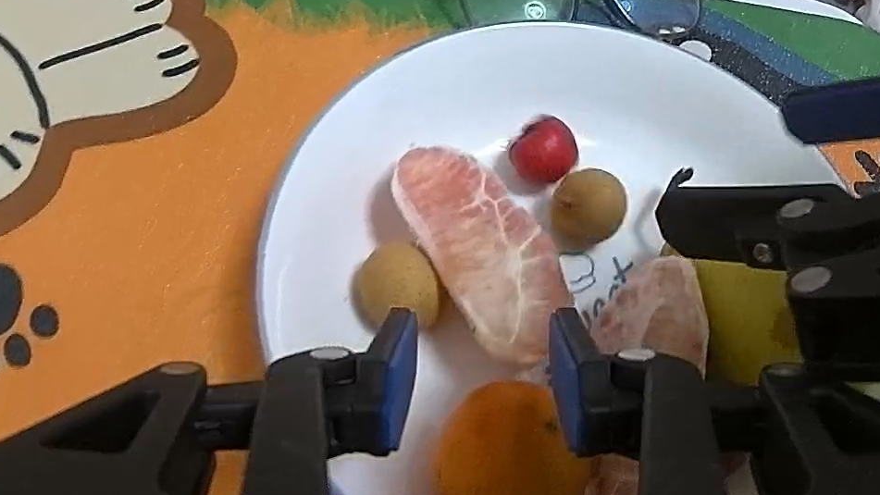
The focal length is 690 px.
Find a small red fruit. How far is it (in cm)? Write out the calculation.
Location: (546, 151)
Edge pixels: (516, 170), (572, 132)
Size in the image = sqrt((572 - 516)^2 + (170 - 132)^2) = 68 px
True size: about 2.4 cm
Depth = focal length * true size / size in the image = 690 * 2.4 / 68 = 24.4 cm
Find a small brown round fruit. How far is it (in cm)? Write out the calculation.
Location: (587, 205)
Edge pixels: (569, 174), (604, 239)
Size in the image = sqrt((604 - 569)^2 + (239 - 174)^2) = 74 px
True size: about 2.5 cm
Depth = focal length * true size / size in the image = 690 * 2.5 / 74 = 23.3 cm
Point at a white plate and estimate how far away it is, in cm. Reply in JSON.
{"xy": [649, 109], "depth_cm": 25.9}
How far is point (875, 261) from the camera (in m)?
0.097
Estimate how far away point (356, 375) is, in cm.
11.5
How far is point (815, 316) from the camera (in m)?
0.100
